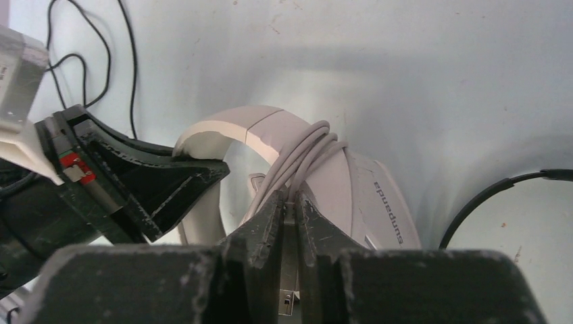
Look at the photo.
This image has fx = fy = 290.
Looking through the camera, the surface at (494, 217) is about 194 mm away.
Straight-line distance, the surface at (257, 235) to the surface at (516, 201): 187 mm.
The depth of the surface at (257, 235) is 89 mm.
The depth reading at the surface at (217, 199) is 278 mm.
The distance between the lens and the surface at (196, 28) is 314 mm.
